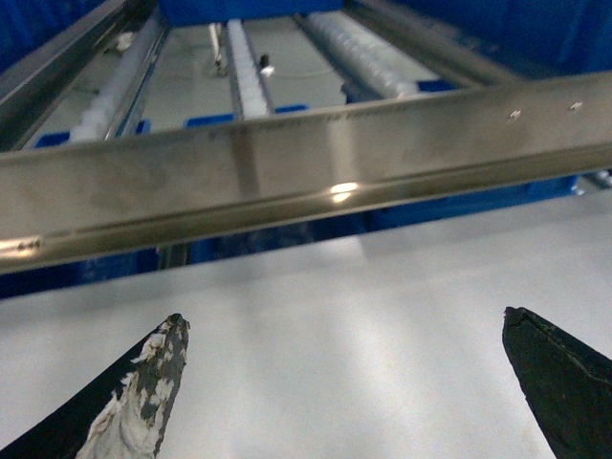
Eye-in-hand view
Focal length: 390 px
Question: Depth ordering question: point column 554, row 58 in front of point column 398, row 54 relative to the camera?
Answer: yes

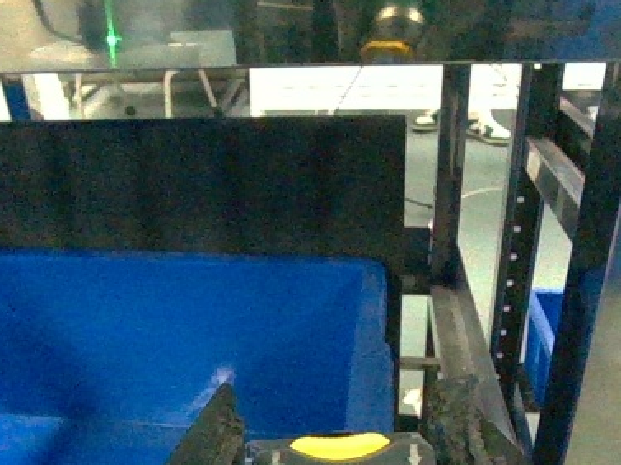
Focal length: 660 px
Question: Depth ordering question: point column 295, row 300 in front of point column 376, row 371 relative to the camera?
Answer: no

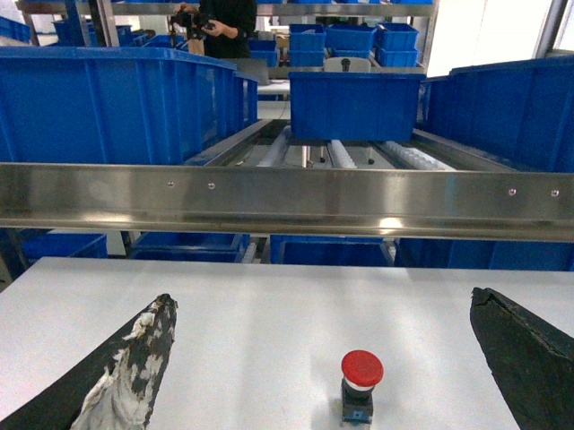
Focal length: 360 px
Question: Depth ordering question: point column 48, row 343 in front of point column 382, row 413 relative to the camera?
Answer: no

